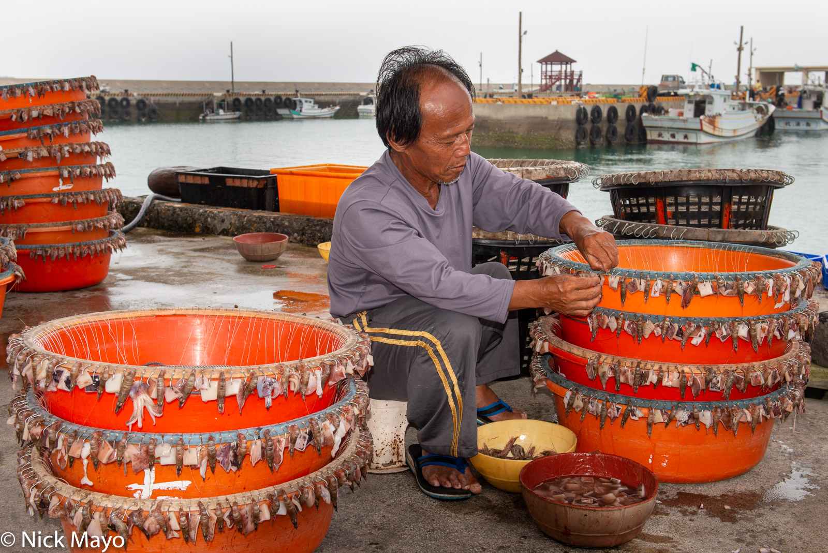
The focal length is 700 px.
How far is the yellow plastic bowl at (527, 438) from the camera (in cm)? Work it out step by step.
Edge pixels: (477, 443), (576, 443)
Real size ≈ 33.2 cm
Size in pixels = 576 − 477 = 99 px
Distance = focal length × real size / size in pixels = 700 × 33.2 / 99 = 234.7 cm
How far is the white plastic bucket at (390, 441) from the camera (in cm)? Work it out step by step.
Edge pixels: (387, 400), (387, 473)
Real size ≈ 23.8 cm
Size in pixels = 473 − 400 = 73 px
Distance = focal length × real size / size in pixels = 700 × 23.8 / 73 = 228.2 cm
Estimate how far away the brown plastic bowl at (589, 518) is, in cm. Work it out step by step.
Edge pixels: (520, 486), (658, 486)
Real size ≈ 35.1 cm
Size in pixels = 658 − 520 = 138 px
Distance = focal length × real size / size in pixels = 700 × 35.1 / 138 = 178.0 cm
